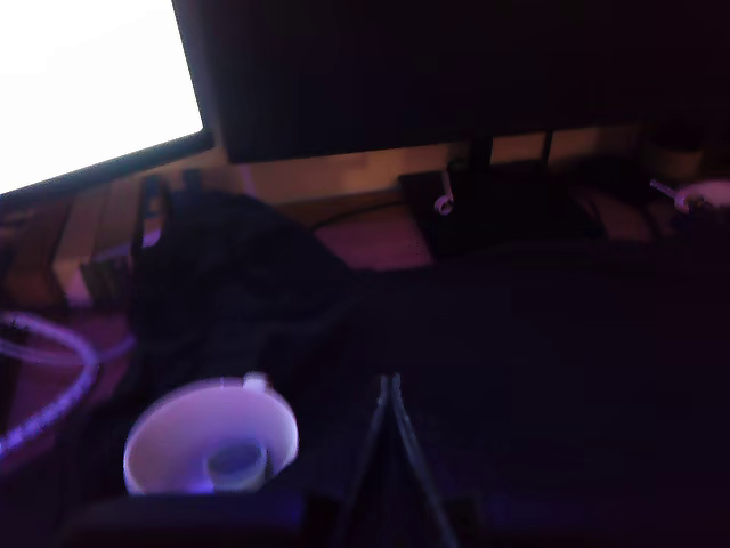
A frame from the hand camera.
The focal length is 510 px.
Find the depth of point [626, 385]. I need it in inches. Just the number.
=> 14.8
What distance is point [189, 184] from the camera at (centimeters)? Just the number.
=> 56.2
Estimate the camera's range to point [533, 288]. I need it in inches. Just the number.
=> 18.2
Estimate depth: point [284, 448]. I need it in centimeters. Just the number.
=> 27.7
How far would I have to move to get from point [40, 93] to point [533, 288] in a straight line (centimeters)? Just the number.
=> 41.0
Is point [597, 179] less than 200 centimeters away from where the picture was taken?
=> Yes.
